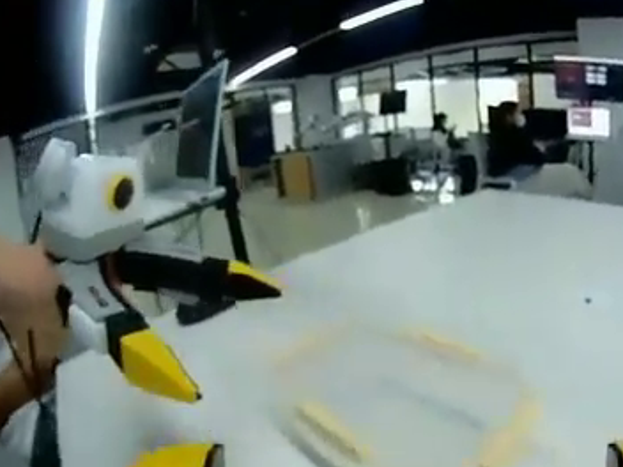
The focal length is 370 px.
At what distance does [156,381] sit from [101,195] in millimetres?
129

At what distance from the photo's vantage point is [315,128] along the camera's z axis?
5797 millimetres

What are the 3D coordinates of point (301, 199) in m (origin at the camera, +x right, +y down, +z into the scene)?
(-0.146, -0.483, 5.289)

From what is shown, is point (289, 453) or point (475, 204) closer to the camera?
point (289, 453)

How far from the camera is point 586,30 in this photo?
379.1 centimetres

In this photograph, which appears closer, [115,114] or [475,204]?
[475,204]

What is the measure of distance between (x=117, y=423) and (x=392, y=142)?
17.060 ft

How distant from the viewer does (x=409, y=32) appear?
16.880 feet

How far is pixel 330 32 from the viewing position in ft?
16.639

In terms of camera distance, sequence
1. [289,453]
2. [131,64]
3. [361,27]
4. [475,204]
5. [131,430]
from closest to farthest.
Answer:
[289,453] → [131,430] → [475,204] → [131,64] → [361,27]

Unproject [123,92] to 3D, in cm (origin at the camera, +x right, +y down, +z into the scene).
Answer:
(-304.7, -217.4, 503.2)

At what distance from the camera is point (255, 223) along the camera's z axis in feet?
15.105

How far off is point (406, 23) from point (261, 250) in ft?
13.788

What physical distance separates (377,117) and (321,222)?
7.346ft

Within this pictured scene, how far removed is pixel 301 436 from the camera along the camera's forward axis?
0.936ft

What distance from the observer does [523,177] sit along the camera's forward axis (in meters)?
2.286

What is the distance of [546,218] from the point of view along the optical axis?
0.736 meters

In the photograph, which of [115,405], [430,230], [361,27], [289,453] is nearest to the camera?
[289,453]

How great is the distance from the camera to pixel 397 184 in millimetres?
4883

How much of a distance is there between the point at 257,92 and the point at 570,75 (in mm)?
4621

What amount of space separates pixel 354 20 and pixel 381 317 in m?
5.251

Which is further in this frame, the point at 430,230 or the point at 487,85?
the point at 487,85

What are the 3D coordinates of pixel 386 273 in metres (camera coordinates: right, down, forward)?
(0.119, 0.064, 0.587)
